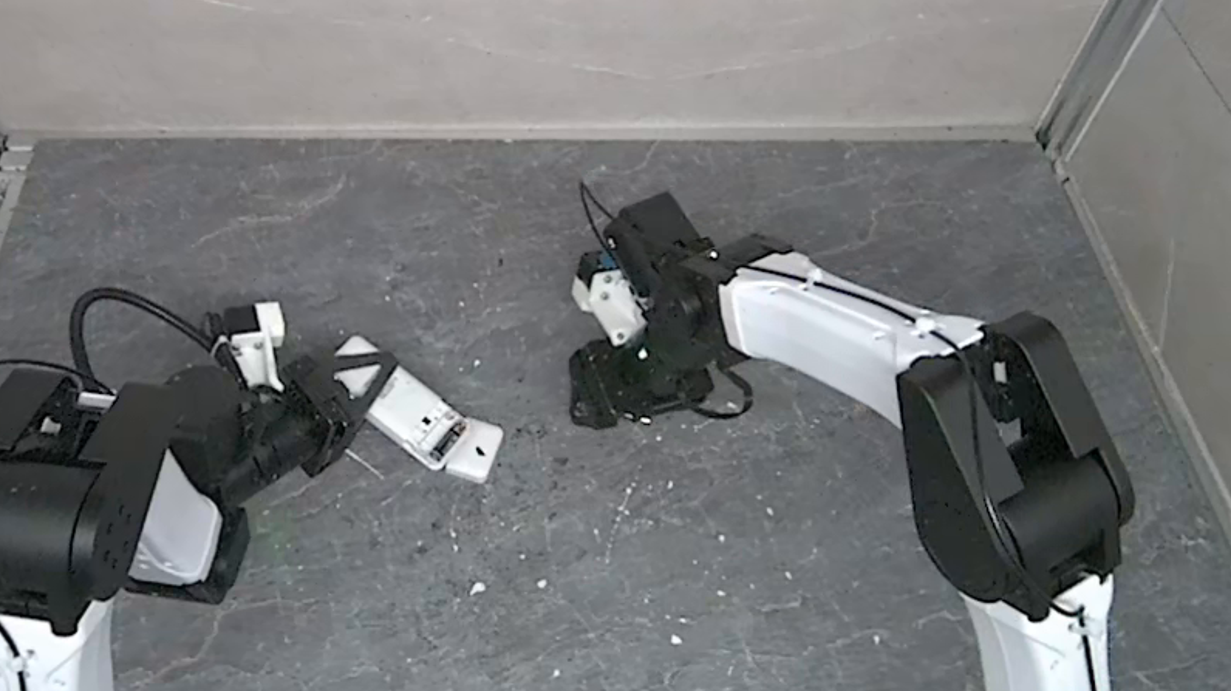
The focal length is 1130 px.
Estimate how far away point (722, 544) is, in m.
0.94
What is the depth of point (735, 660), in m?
0.88
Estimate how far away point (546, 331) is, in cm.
107.3
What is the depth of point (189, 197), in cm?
118.1
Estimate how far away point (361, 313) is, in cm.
108.8
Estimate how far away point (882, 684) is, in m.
0.87
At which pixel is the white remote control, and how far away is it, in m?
(410, 410), 0.941 m
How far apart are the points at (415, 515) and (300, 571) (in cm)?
10.4
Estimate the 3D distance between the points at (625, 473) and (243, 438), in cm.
33.9
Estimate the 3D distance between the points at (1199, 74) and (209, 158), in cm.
97.7
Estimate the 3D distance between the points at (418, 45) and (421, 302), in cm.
27.5
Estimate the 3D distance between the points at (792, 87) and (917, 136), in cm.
15.7
